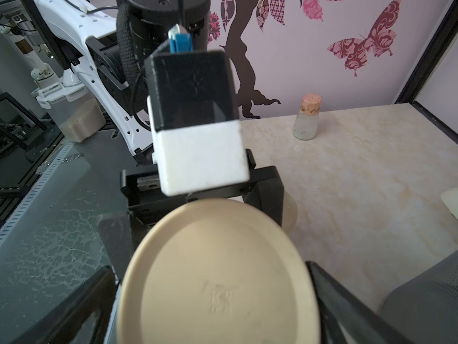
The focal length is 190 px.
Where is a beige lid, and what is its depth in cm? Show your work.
Position in the image: (216, 283)
Edges: (126, 271), (307, 271)
Size in pixels = 307 - 126 = 181 px
True size ~ 7.8 cm
Distance from the camera = focal length * true size / size in pixels = 190 * 7.8 / 181 = 8.2 cm
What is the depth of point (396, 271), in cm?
34.0
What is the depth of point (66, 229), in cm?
50.1
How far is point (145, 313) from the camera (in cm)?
7.8
